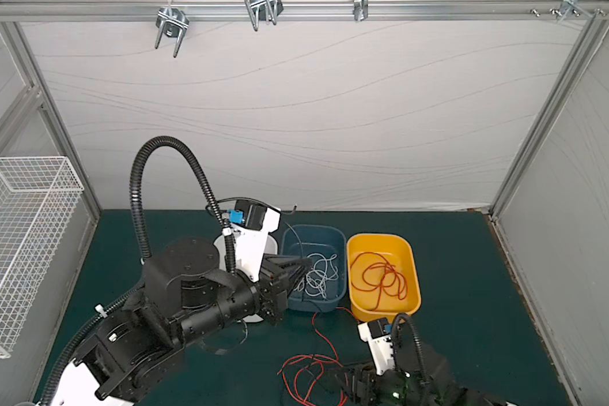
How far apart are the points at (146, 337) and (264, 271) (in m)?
0.15
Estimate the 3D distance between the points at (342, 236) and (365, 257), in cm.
9.0
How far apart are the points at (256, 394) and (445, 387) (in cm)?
41.1
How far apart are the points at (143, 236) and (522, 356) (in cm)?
91.6
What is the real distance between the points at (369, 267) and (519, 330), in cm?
38.2
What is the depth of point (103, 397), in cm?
39.8
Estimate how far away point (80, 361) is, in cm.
41.7
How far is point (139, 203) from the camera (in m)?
0.38
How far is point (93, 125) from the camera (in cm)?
104.5
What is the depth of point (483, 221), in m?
1.24
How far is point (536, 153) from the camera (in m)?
1.09
